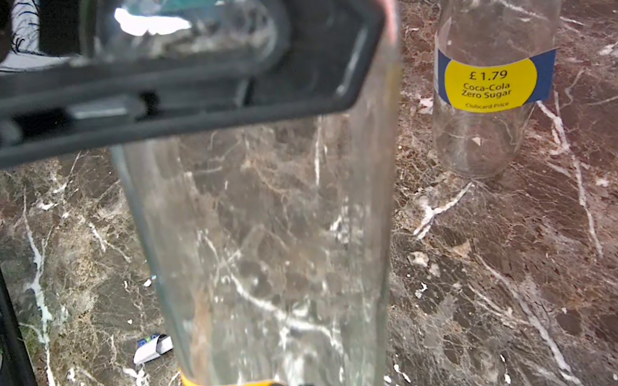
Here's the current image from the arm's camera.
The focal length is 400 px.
Who's closer to the camera, pixel (508,87) or pixel (570,94)?
=> Pixel (508,87)
What's the camera's distance to pixel (563,149)?
=> 36.8 cm
When you look at this photo, can you tell me which of the two, pixel (447,331) or pixel (539,37), is positioned farther away from the camera that took it?
=> Pixel (447,331)
Tell me if pixel (615,187) is nearer to the camera than 70 cm.
=> Yes
